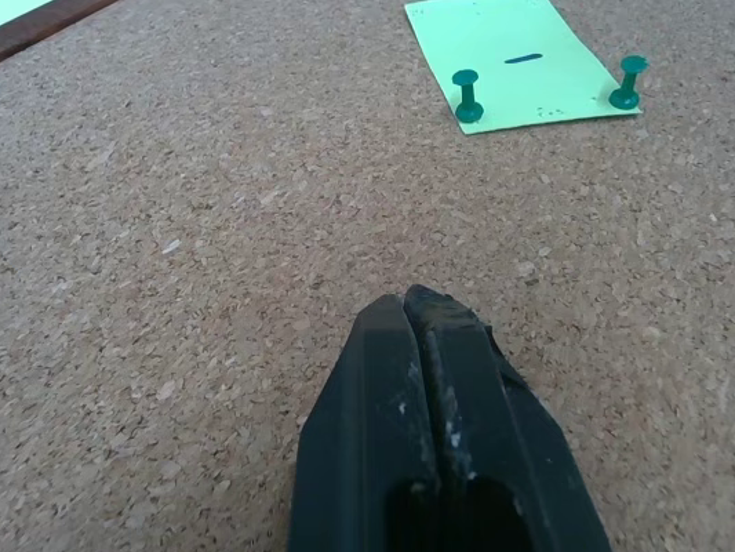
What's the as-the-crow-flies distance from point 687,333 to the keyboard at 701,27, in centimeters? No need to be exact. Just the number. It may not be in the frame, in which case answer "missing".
missing
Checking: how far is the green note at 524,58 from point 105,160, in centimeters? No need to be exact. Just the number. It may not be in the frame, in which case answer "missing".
13
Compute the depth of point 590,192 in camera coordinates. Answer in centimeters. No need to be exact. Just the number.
13
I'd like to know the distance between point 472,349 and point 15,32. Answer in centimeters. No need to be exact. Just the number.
20
